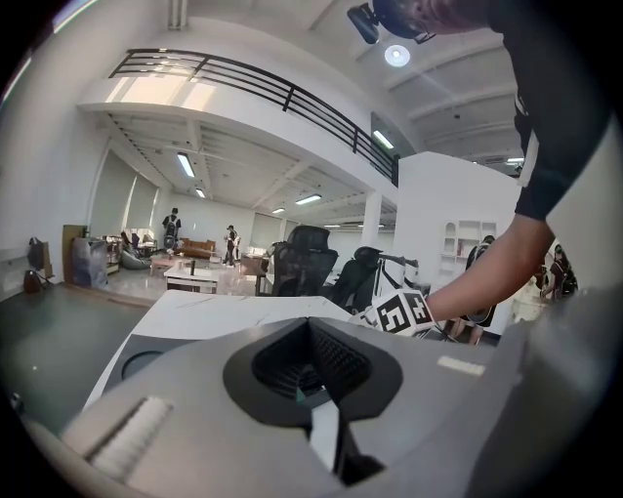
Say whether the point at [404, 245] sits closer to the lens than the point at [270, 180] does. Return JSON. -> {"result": true}
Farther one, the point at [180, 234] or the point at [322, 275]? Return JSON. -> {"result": "point at [180, 234]"}
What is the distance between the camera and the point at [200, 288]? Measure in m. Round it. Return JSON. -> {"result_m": 1.7}
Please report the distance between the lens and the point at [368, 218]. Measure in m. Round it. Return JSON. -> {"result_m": 2.9}
